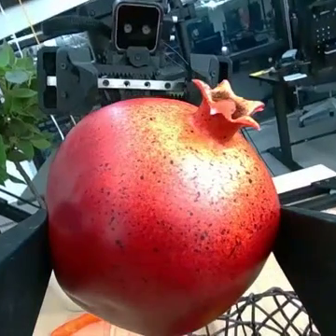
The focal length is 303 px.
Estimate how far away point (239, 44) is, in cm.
347.7
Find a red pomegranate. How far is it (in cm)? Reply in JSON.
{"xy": [164, 214], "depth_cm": 7.7}
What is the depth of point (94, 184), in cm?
8.1
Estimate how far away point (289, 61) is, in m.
2.563
